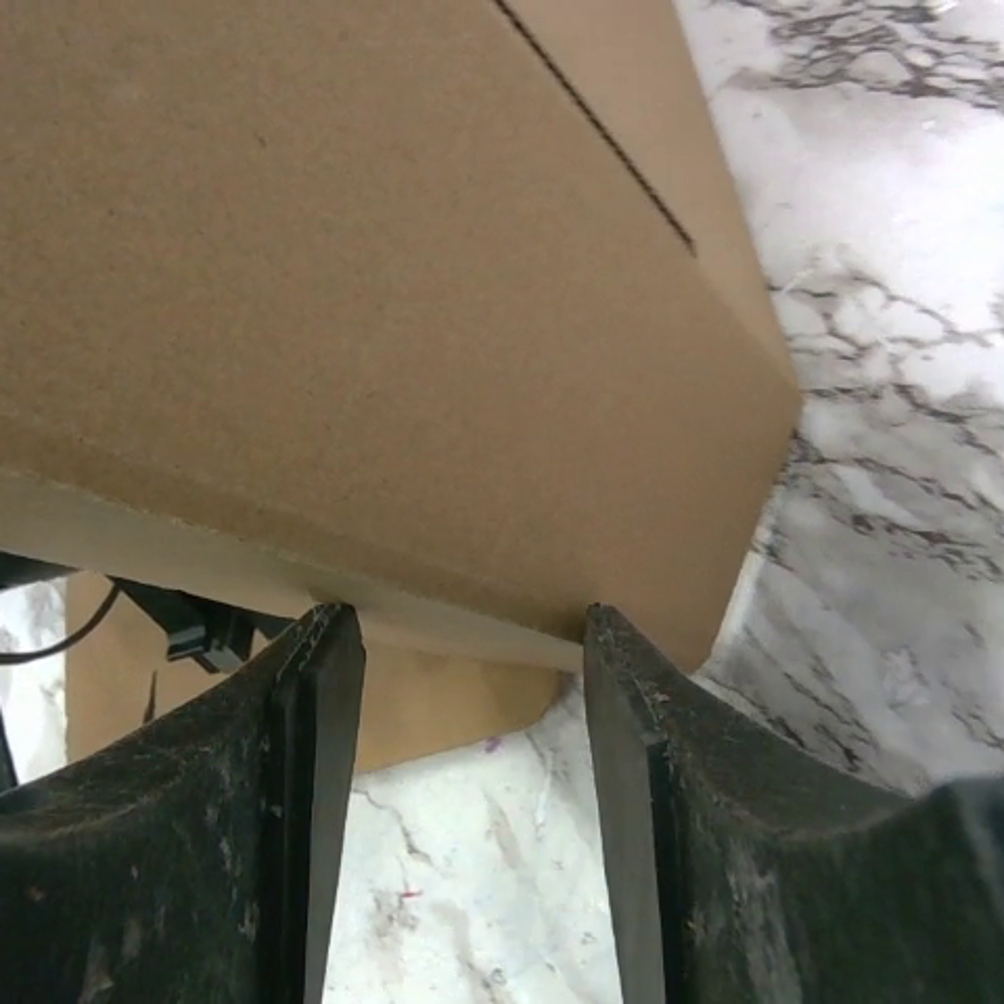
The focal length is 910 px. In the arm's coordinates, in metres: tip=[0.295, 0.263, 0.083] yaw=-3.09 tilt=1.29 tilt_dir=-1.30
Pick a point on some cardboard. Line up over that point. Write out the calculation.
Cardboard: at (191, 298)
Going straight down, the gripper lands at: (469, 622)
Error right in the picture ~ 0.023 m, ignoring height (the point only appears left of the landing spot because of the viewpoint)
Error up in the picture ~ 0.016 m
Picture right, in the arm's axes = (cos(yaw), sin(yaw)) = (cos(-3.09), sin(-3.09)) = (-0.999, -0.052)
Picture up, in the arm's axes = (-sin(yaw), cos(yaw)) = (0.052, -0.999)
Move = error right * picture right + error up * picture up = 0.023 * (-0.999, -0.052) + 0.016 * (0.052, -0.999) = (-0.022, -0.017) m
New position = tip + move = (0.295, 0.263) + (-0.022, -0.017) = (0.273, 0.246) m
Length of the move = sqrt((-0.022)**2 + (-0.017)**2) = 0.028 m
Lined up before the move (within 0.02 m)? 0.028 >= 0.02, so no
